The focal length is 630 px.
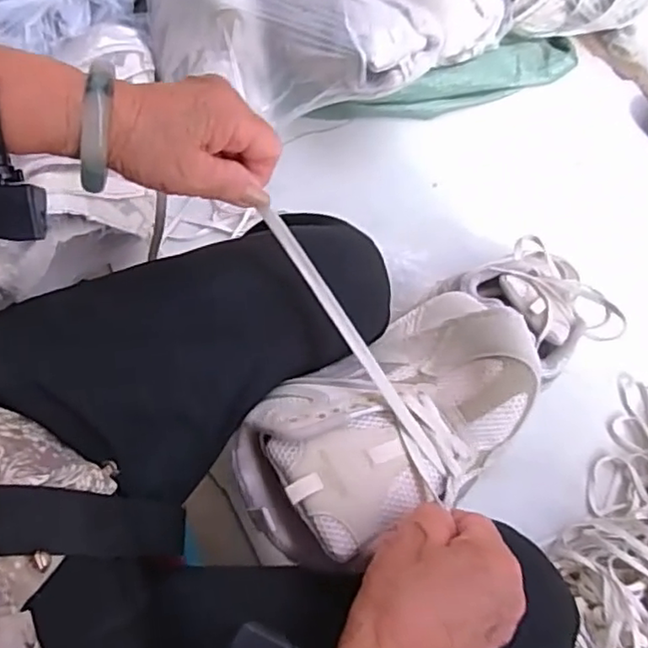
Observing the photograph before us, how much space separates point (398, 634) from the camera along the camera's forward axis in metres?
0.285

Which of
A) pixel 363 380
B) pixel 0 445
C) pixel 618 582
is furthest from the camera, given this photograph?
pixel 618 582

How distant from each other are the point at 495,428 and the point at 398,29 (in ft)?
1.878

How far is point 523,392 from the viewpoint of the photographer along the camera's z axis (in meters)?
0.399

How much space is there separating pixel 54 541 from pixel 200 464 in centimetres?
14.4

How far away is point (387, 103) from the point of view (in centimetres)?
93.0

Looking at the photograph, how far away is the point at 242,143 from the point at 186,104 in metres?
0.038

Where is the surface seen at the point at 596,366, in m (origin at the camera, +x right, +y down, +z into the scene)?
(0.343, 0.055, 0.875)

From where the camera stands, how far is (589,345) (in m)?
0.882

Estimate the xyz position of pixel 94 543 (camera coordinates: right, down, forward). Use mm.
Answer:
(-115, 109, 298)

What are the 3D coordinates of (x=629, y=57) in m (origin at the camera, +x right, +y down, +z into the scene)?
(0.456, -0.408, 1.048)

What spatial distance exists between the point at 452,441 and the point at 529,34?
808mm

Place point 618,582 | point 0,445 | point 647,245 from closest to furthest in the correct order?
point 0,445, point 618,582, point 647,245

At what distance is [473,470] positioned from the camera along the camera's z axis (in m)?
0.411

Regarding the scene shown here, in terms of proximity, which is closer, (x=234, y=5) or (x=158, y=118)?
(x=158, y=118)

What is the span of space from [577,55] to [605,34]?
6.3 centimetres

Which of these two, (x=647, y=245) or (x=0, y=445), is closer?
(x=0, y=445)

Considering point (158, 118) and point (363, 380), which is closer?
point (158, 118)

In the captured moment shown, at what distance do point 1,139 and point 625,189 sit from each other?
915 mm

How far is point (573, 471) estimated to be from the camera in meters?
0.830

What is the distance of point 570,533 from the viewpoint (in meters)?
0.802

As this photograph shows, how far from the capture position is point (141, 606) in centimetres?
31.2

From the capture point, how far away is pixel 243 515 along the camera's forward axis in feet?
2.534
